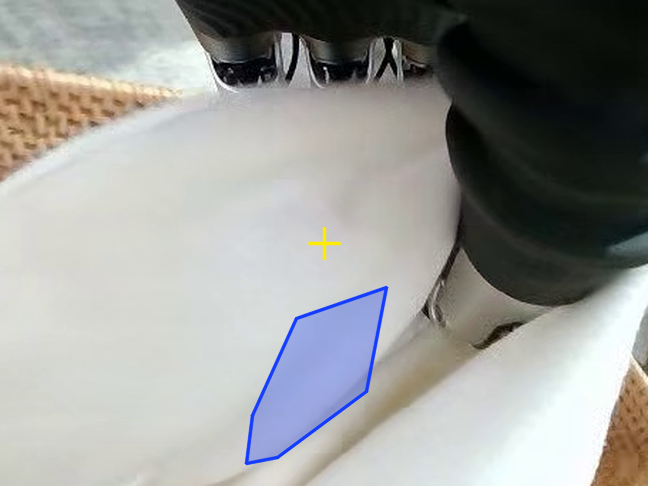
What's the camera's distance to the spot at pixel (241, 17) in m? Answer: 0.08 m
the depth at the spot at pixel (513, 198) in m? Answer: 0.06 m
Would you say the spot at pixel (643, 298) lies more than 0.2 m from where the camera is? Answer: no
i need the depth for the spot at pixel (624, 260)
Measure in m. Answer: 0.06 m
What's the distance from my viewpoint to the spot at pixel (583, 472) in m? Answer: 0.07 m
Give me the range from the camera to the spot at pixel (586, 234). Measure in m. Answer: 0.06 m
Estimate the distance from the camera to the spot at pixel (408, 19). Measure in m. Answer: 0.07 m
